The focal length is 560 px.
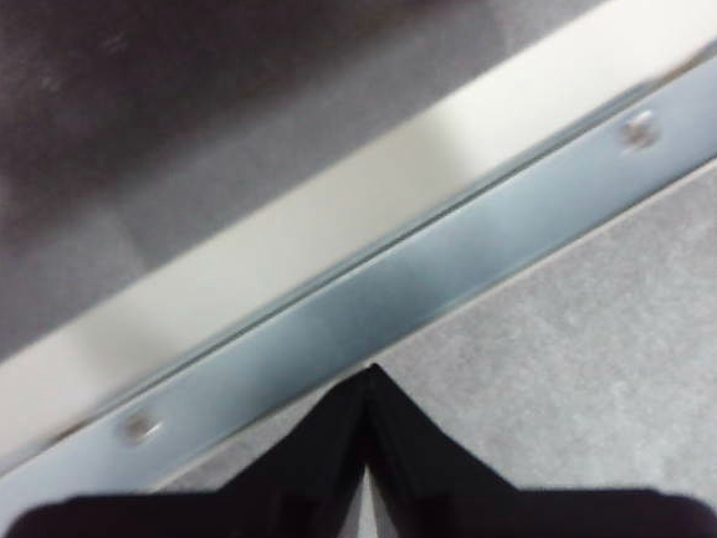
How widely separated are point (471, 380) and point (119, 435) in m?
0.123

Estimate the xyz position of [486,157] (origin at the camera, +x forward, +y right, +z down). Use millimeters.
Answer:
(162, 37, -32)

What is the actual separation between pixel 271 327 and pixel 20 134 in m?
0.106

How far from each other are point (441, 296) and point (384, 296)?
0.053 feet

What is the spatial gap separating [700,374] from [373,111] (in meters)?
0.165

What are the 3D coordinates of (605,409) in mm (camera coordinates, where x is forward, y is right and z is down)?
(223, 98, 56)

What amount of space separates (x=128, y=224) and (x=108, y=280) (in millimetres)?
21

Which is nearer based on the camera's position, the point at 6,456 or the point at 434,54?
the point at 6,456

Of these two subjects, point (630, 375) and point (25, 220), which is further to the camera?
point (630, 375)

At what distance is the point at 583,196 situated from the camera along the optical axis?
0.512 ft

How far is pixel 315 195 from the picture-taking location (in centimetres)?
16.5

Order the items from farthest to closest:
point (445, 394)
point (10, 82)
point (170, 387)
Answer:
point (445, 394), point (10, 82), point (170, 387)

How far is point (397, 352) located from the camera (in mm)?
210

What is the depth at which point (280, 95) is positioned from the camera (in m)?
0.187

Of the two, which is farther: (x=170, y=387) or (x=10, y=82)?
(x=10, y=82)

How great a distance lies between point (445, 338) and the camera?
0.690 feet

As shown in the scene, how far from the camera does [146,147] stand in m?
0.187

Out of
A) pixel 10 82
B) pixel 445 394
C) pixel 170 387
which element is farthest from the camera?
pixel 445 394

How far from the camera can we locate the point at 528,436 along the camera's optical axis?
223 mm

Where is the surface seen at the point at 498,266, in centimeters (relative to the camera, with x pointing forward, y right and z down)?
(15.7, 3.9, -0.1)

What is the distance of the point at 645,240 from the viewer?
0.685 ft

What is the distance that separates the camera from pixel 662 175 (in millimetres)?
156

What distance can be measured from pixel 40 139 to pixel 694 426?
0.264m
